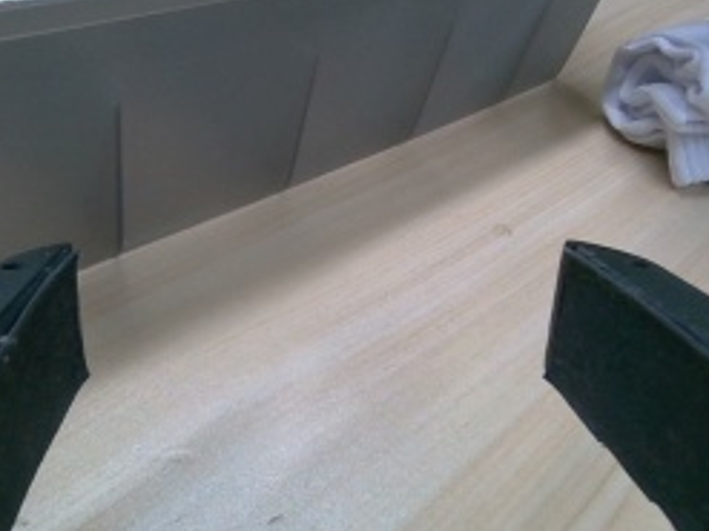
<question>I want to know how far the spot at [609, 15] is from the camera. Answer in a sentence.</question>
<answer>From the lens, the spot at [609, 15] is about 37.8 centimeters away.</answer>
<question>Between the spot at [50, 305] and the bin @ [81, 110], what's closest to the camera? Answer in a sentence.</question>
<answer>Out of the spot at [50, 305] and the bin @ [81, 110], closest to the camera is the spot at [50, 305].</answer>
<question>When you look at this photo, can you tell me which of the two, the spot at [216, 483] or the spot at [684, 334], is positioned farther away from the camera that took it? Answer in a sentence.</question>
<answer>As for the spot at [216, 483] and the spot at [684, 334], the farther away is the spot at [216, 483].</answer>
<question>Distance of the spot at [498, 190] from the lens? Answer in a sentence.</question>
<answer>The estimated depth of the spot at [498, 190] from the camera is 22.5 centimeters.</answer>
<question>Work out how far the spot at [328, 153] is from the camera's viewpoint. Answer in a sentence.</question>
<answer>The estimated depth of the spot at [328, 153] from the camera is 20.1 centimeters.</answer>
<question>the depth at the spot at [104, 308]? Tell me briefly.</question>
<answer>The scene depth at the spot at [104, 308] is 15.1 centimeters.</answer>
